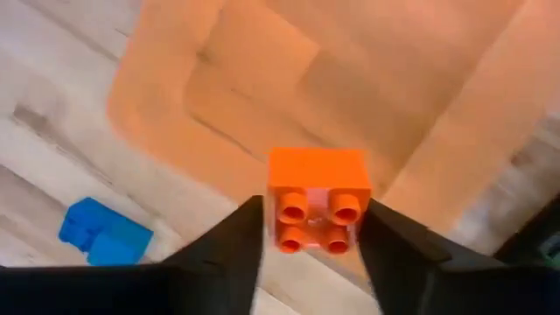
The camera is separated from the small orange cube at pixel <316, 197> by 85mm.
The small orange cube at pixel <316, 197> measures 30mm across.
